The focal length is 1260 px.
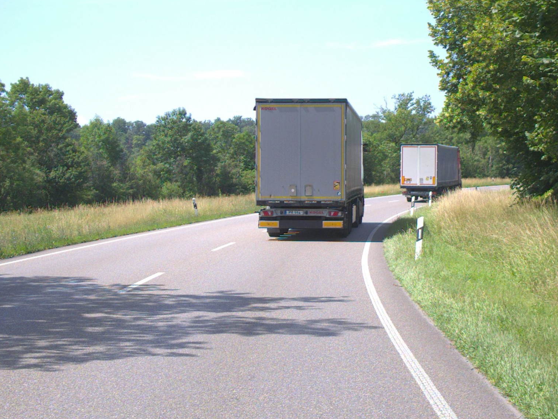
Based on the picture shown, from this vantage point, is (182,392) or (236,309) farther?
(236,309)

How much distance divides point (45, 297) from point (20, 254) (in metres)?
10.5

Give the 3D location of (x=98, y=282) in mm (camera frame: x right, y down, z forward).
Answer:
(-2848, 1153, 19925)

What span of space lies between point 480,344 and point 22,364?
13.4ft

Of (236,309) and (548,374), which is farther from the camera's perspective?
(236,309)

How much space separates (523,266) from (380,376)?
12.3m

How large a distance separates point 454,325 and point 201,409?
542 centimetres

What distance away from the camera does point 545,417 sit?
26.8 feet

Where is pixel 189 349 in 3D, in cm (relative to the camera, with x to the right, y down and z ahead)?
(-85, 132, 1202)

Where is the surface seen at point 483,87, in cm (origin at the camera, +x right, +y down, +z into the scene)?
(511, -303, 3155)

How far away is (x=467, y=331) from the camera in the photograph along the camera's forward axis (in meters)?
12.6

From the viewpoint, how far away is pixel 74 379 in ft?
33.9

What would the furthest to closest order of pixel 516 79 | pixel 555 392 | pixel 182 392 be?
pixel 516 79
pixel 182 392
pixel 555 392

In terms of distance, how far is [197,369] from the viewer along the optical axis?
423 inches

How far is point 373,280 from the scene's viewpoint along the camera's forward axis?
20.7 meters

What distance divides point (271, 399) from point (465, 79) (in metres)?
23.7

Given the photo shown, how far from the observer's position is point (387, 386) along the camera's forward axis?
9.78 metres

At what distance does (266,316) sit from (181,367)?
440 cm

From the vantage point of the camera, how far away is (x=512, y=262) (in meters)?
23.5

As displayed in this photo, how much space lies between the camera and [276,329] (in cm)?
1368

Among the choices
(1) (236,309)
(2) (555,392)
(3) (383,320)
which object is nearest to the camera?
(2) (555,392)

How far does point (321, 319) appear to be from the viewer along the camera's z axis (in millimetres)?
14835

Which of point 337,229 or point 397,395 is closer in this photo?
point 397,395
